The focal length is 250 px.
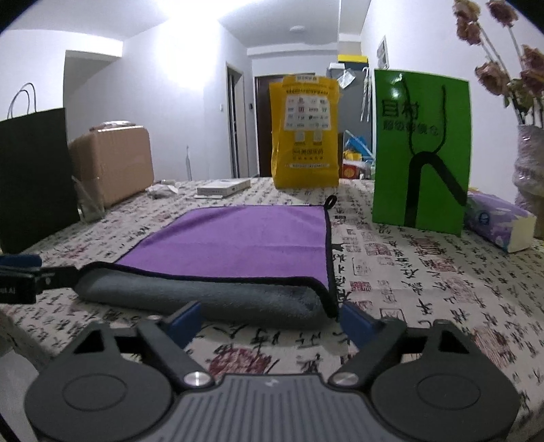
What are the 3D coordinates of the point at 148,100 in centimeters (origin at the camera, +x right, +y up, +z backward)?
(-162.6, 191.6, -262.5)

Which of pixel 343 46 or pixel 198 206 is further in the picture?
pixel 343 46

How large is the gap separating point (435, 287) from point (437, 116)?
0.27 meters

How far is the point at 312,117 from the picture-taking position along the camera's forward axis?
0.56 m

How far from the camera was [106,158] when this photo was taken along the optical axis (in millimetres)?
570

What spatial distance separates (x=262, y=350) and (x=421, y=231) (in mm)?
333

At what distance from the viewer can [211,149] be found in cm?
298.2

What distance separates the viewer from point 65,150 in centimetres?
44.9

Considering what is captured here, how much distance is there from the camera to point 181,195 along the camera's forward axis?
2.234 feet

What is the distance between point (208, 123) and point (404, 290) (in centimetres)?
313.9

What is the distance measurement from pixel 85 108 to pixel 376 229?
4493 millimetres

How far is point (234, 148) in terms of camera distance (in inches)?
148.96

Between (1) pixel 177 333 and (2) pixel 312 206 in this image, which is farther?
(2) pixel 312 206

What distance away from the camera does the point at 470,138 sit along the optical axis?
28.2cm

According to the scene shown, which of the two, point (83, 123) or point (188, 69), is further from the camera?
point (83, 123)

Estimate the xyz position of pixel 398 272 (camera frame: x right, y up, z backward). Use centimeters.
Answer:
(14.4, -3.0, -26.4)

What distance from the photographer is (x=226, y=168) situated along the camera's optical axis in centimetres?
350.0

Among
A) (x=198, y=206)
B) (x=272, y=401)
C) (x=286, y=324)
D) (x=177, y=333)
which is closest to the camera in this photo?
(x=272, y=401)

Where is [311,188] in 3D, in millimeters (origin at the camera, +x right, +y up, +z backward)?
(104, 153, -655)

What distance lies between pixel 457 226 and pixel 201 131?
297.2 centimetres

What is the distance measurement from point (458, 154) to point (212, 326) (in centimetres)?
41.9

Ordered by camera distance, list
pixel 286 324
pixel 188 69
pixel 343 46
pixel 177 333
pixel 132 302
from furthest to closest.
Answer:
1. pixel 343 46
2. pixel 188 69
3. pixel 132 302
4. pixel 286 324
5. pixel 177 333

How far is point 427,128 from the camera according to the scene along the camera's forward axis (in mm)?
312
